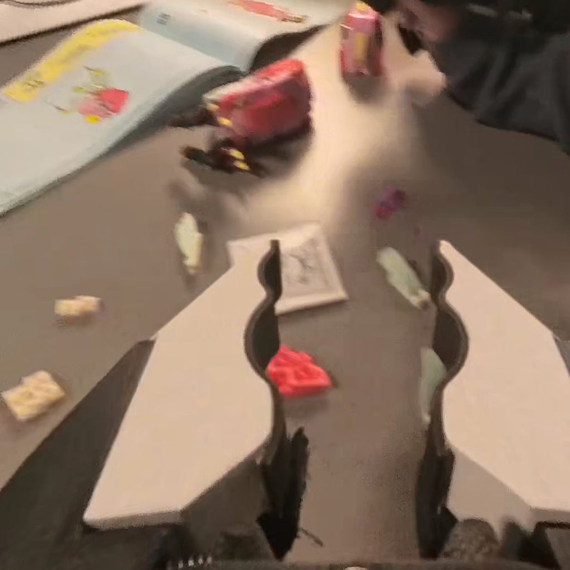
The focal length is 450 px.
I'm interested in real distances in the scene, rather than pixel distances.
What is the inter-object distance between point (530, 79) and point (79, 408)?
29.0 centimetres

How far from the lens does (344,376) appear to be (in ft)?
0.637

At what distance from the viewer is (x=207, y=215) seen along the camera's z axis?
26.8 cm

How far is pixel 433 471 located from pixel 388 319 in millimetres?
72

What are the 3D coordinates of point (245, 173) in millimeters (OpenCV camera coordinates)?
(-21, -68, 288)

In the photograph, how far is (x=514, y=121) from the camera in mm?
278

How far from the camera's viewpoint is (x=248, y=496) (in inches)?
2.75

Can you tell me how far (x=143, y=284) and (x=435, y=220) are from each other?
0.158 metres

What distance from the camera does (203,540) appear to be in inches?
2.62

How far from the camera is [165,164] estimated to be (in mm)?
301

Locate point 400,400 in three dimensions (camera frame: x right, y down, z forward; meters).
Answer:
(0.050, 0.049, 0.183)

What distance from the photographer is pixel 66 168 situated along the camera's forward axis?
0.995 feet

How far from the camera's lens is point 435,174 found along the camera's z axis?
269 mm

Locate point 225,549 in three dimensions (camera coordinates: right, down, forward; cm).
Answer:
(-0.7, 3.4, 5.9)

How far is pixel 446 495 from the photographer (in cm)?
7.1
